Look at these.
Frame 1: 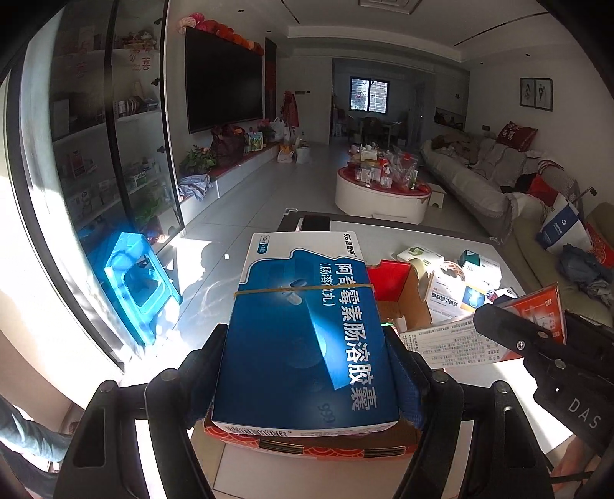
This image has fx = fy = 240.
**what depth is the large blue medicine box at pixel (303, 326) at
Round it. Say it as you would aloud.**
eleven centimetres

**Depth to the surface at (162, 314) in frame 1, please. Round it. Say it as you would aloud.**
one hundred one centimetres

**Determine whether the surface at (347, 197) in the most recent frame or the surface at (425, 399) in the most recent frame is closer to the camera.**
the surface at (425, 399) in the most recent frame

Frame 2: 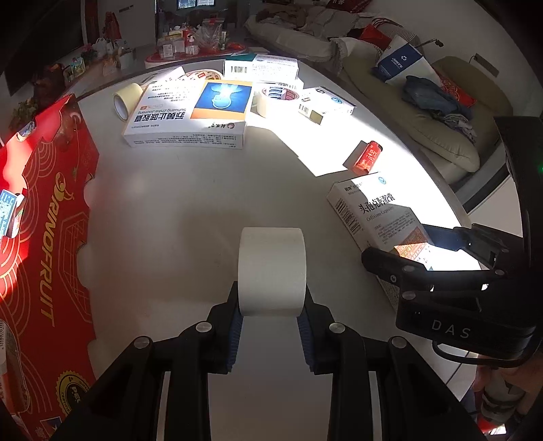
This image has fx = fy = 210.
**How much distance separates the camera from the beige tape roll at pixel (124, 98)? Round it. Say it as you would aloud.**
seventeen centimetres

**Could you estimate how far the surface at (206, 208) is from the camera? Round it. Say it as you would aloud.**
sixteen centimetres

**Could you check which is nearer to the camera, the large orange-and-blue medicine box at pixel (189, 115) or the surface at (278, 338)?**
the surface at (278, 338)

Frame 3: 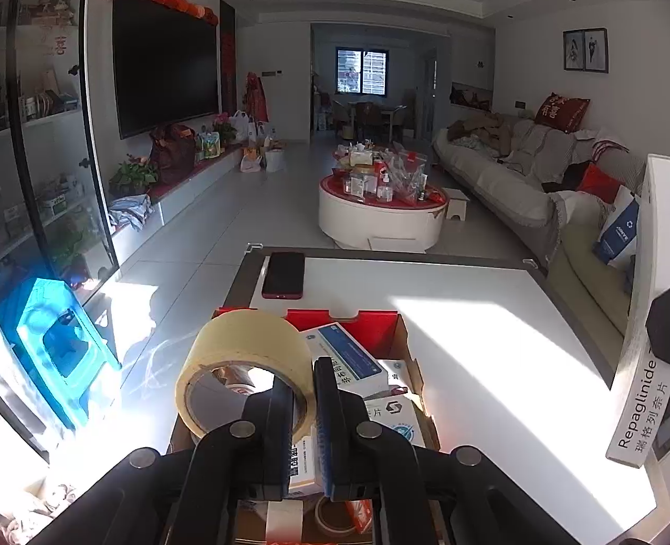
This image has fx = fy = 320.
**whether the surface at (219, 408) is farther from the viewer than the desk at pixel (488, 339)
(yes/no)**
no

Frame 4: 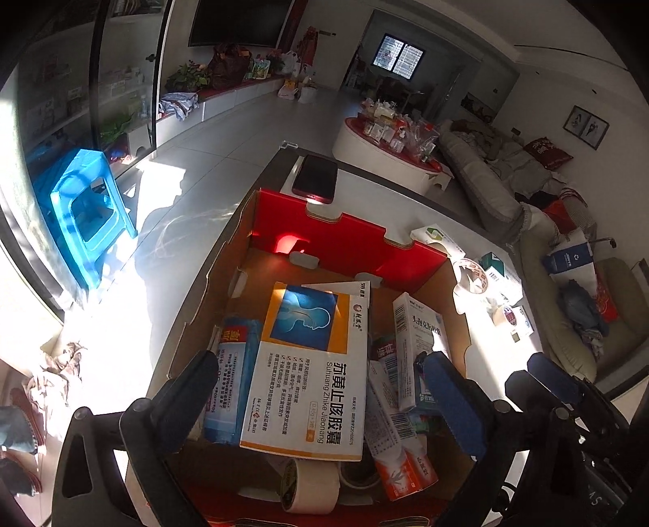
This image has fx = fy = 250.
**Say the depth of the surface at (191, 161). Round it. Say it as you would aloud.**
one hundred twenty centimetres

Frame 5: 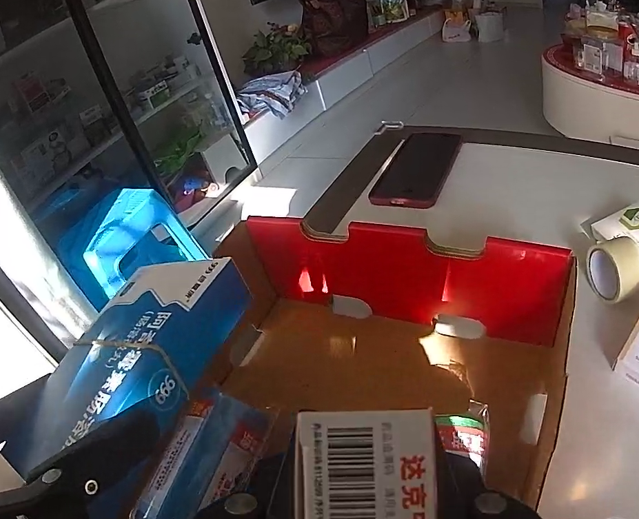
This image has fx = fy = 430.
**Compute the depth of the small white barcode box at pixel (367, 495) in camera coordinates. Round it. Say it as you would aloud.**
seven centimetres

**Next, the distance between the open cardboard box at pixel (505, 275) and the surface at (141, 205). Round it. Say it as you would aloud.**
ninety-five centimetres

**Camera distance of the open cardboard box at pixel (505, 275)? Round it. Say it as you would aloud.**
twenty-four centimetres

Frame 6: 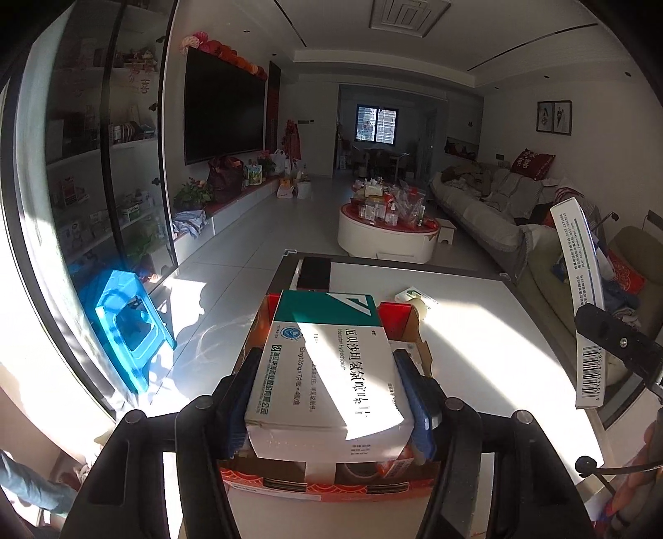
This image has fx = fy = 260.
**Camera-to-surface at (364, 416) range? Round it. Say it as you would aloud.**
eight centimetres

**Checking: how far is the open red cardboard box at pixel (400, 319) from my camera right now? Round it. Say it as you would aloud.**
forty centimetres

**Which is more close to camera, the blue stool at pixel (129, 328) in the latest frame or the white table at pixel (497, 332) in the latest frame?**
the white table

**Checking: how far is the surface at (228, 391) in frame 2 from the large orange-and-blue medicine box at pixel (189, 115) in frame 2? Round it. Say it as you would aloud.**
twenty-two centimetres

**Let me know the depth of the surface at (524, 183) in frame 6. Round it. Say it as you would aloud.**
one hundred eighty-nine centimetres

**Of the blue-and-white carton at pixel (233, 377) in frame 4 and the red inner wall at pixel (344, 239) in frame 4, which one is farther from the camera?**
the red inner wall

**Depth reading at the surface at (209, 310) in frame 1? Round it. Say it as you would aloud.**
one hundred five centimetres

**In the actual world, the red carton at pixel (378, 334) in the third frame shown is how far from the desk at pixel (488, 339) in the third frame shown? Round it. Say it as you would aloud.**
twenty-two centimetres

